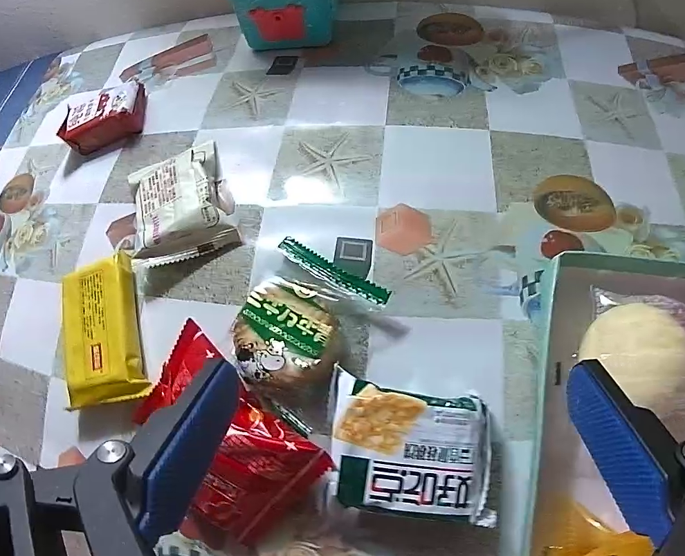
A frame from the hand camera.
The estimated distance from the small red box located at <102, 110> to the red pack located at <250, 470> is 267 mm.
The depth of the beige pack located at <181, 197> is 228 mm.
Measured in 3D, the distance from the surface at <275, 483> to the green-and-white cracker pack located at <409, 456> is 57 mm.
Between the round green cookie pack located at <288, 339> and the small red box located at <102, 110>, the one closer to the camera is the round green cookie pack.
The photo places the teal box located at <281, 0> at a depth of 244 mm.
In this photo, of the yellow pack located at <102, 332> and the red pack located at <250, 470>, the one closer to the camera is the red pack.
